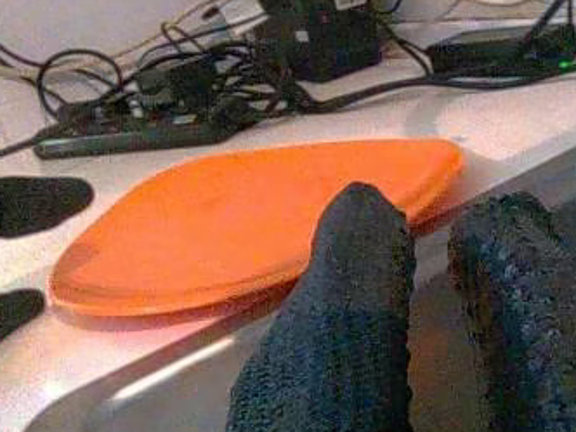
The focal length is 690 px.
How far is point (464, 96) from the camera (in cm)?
57.6
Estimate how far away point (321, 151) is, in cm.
43.9
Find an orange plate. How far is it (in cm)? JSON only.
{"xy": [216, 229], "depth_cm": 38.3}
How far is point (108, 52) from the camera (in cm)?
82.6
